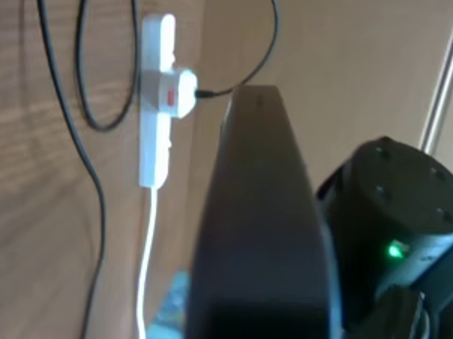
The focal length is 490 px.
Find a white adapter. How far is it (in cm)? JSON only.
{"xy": [167, 84], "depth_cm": 55.0}
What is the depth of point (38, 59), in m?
0.331
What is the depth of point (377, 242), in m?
0.196
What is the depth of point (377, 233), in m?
0.194
